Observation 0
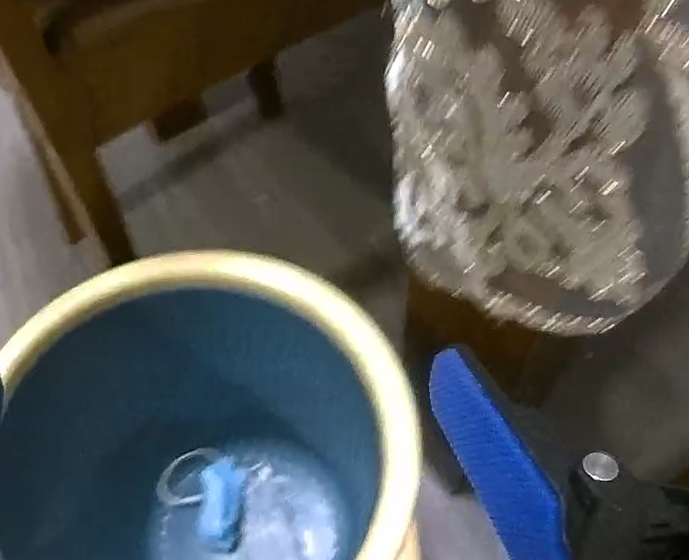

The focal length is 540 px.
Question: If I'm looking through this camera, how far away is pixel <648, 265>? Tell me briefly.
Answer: 17.5 centimetres or so.

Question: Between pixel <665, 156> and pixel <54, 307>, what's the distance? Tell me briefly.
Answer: Just about 33.6 centimetres.

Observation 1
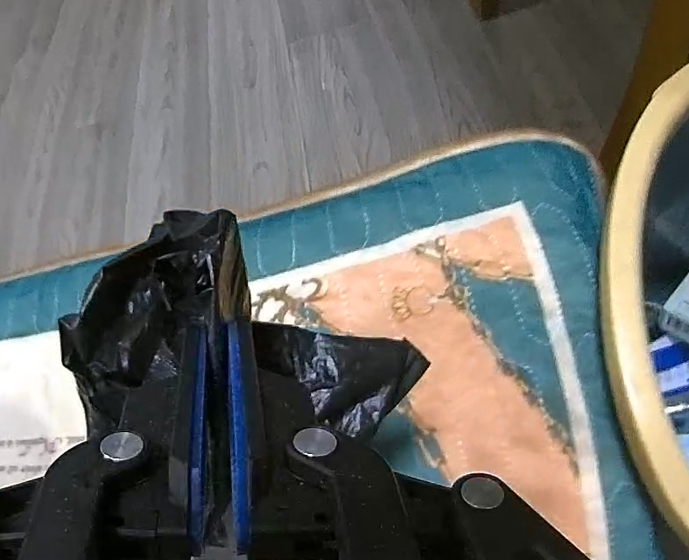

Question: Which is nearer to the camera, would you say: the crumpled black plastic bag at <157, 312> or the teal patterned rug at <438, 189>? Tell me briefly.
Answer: The crumpled black plastic bag, I think.

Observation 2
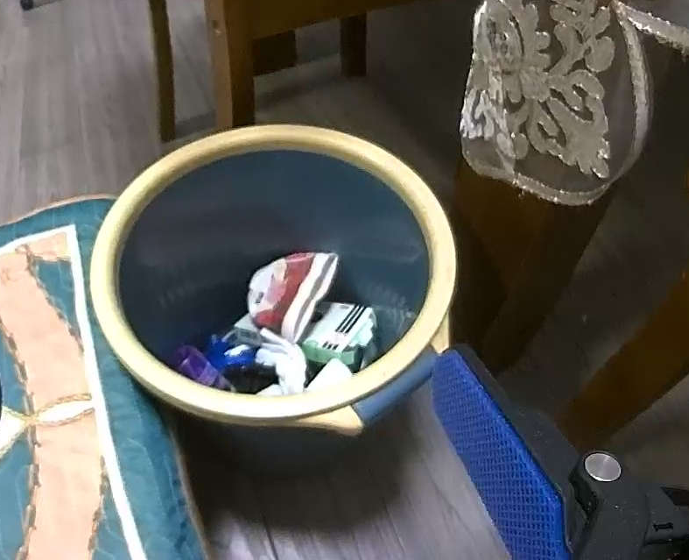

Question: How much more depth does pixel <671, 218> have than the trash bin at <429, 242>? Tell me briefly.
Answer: It's 40.2 centimetres deeper.

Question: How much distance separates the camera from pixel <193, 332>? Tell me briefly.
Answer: That's 55.9 centimetres.

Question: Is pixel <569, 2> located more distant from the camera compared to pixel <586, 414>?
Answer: no

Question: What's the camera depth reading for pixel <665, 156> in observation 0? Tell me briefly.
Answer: Estimated at 14.2 centimetres.

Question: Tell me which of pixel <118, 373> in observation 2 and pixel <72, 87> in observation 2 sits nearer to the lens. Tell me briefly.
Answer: Pretty sure it's pixel <118, 373> in observation 2.

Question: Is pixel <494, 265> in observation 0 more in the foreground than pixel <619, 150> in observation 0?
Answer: no

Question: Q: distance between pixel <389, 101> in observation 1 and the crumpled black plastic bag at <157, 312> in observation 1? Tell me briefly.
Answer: About 51.8 centimetres.

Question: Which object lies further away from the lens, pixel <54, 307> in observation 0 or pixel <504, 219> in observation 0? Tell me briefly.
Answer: Pixel <54, 307> in observation 0 is farther.

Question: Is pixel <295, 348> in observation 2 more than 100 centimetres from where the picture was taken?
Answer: no

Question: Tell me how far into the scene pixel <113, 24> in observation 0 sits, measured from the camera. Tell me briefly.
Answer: 26.1 centimetres or so.

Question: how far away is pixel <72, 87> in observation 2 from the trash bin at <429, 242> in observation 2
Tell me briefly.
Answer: About 88.5 centimetres.

